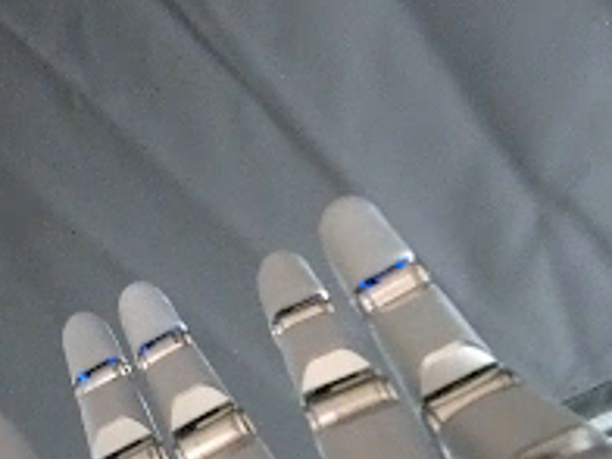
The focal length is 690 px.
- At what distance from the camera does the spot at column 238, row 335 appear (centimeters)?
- Roughly 61.1 centimeters from the viewpoint.
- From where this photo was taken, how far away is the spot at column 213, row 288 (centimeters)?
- It's about 58.4 centimeters away.
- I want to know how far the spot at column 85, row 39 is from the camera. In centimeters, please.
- The depth is 48.2 centimeters.
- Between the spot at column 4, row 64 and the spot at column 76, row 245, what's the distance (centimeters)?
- I get 13.9 centimeters.
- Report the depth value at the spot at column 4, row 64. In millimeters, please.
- About 481 millimeters.
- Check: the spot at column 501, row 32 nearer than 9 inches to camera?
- No
